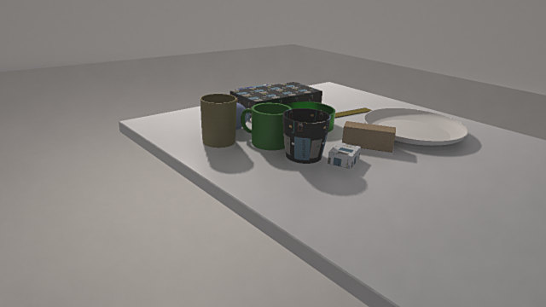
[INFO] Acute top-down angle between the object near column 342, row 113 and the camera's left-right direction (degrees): 33
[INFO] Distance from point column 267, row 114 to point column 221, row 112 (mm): 98
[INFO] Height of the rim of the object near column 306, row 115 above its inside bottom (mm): 90
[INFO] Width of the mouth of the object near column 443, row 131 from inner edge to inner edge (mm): 248
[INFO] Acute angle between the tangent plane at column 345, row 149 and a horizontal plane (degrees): 0
